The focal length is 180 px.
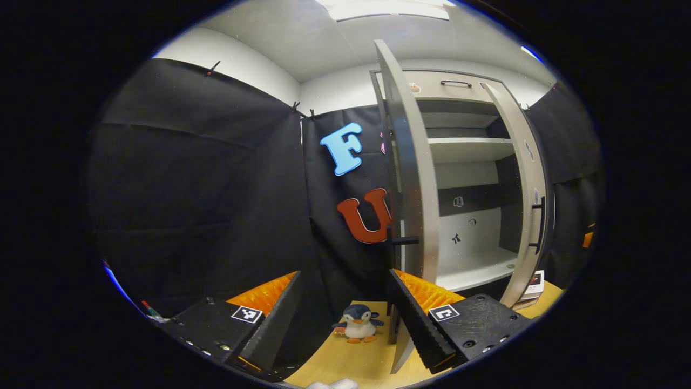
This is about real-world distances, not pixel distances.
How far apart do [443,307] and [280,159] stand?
856 millimetres

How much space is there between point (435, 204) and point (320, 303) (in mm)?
1189

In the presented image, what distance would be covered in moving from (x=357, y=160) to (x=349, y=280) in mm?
853

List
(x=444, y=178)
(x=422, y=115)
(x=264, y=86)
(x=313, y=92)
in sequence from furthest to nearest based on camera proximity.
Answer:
1. (x=313, y=92)
2. (x=264, y=86)
3. (x=444, y=178)
4. (x=422, y=115)

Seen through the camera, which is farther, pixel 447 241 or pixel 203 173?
pixel 447 241

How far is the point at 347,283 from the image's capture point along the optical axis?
1.03m

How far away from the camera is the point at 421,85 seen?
342 millimetres

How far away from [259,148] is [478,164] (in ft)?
2.94

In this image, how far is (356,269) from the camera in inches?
40.03

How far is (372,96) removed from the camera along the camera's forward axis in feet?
3.59

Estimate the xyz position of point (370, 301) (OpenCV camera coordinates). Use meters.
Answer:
(0.136, 0.750, 0.926)

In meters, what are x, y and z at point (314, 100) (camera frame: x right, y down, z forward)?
(-0.282, -0.915, 1.214)

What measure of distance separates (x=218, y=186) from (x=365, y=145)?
0.77 metres

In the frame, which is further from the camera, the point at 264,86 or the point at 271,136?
the point at 264,86

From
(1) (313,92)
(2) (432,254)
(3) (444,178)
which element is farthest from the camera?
(1) (313,92)

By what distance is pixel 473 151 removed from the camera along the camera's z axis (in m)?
0.40

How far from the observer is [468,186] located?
543mm

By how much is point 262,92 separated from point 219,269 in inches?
34.49

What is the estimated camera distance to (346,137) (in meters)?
0.96

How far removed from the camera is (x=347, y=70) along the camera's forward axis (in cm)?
114.0

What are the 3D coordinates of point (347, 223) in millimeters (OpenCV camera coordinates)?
(-11, 166, 998)

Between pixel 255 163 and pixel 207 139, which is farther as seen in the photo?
pixel 255 163

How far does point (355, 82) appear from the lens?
1126 millimetres
